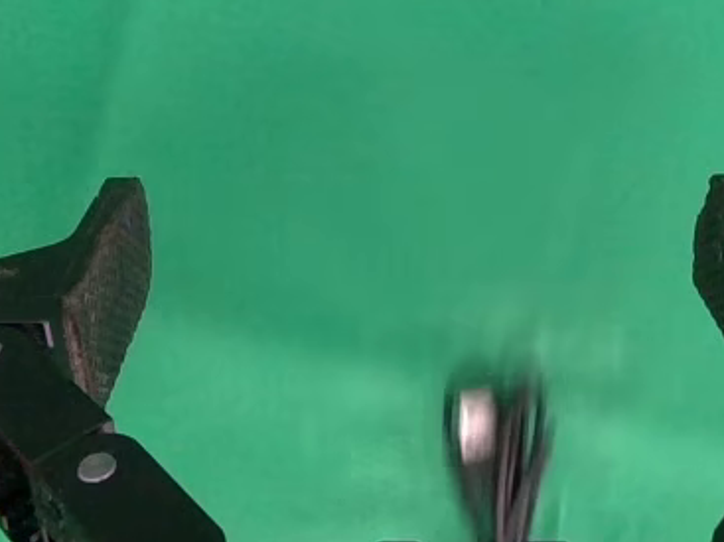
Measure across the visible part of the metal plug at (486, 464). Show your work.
Real size ~ 3.4 cm
Edges: (453, 467), (546, 461)
Size in the image = sqrt((546 - 453)**2 + (467 - 461)**2) = 93 px
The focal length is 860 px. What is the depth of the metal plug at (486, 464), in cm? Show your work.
Depth = focal length * real size / size in the image = 860 * 3.4 / 93 = 31.4 cm
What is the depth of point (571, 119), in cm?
30.3
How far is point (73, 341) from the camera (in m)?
0.108
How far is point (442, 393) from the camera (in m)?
0.302
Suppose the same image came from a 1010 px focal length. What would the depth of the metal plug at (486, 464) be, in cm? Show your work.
Depth = focal length * real size / size in the image = 1010 * 3.4 / 93 = 36.9 cm
